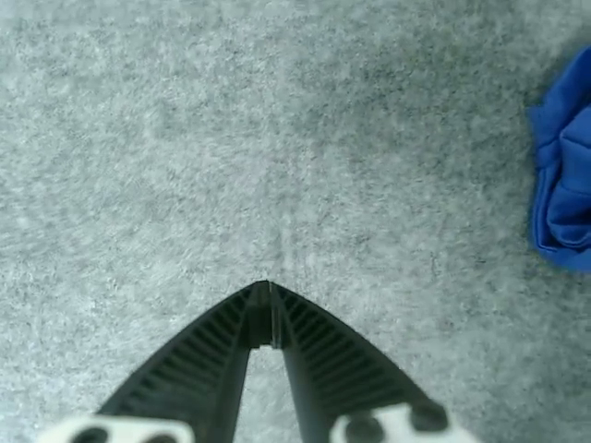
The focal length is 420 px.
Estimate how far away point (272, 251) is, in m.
0.218
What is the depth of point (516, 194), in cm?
20.3
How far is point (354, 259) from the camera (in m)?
0.216
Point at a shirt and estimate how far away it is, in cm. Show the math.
Position in the image: (563, 184)
Edges: (560, 77), (560, 265)
Span in the image = 265 - 77 = 188 px
Actual span ≈ 8.7 cm
Depth = focal length × actual span / span in the image = 420 × 8.7 / 188 = 19.4 cm
